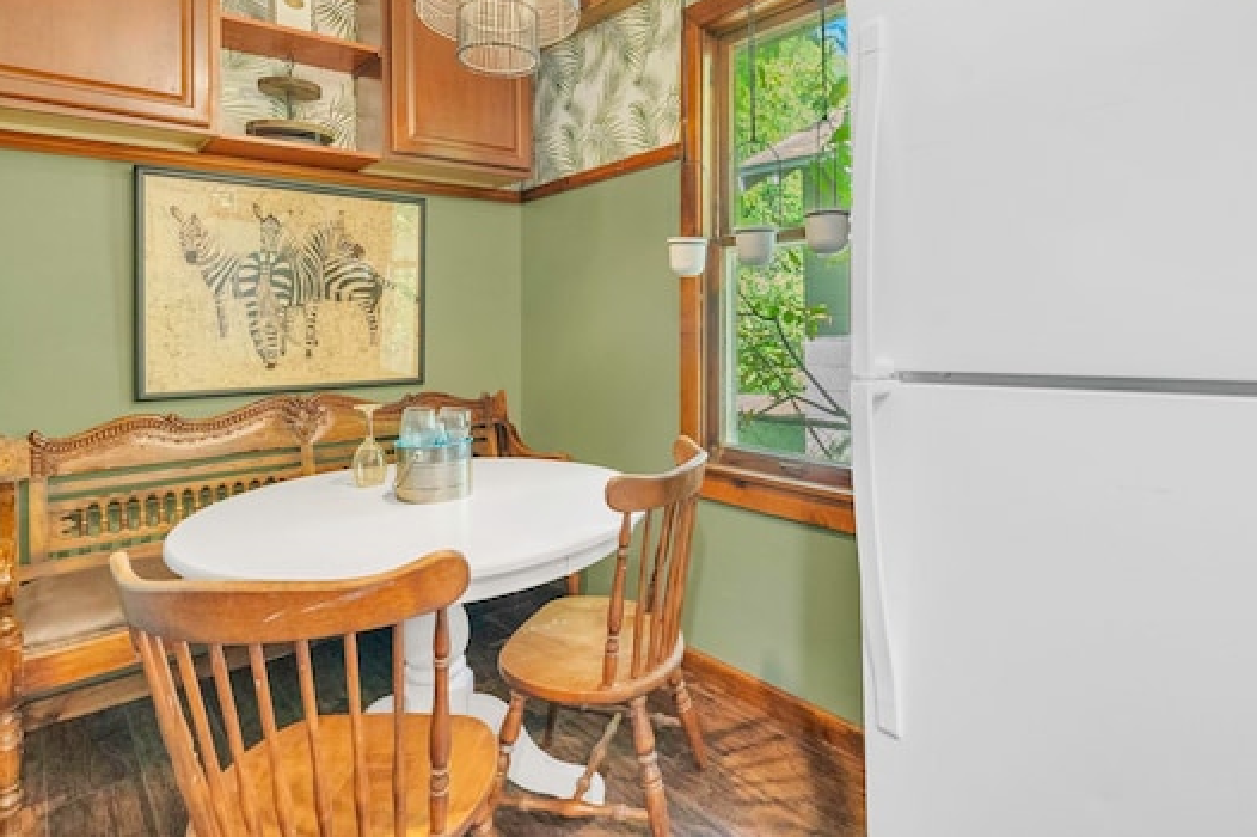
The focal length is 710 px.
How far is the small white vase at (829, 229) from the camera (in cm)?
182.0
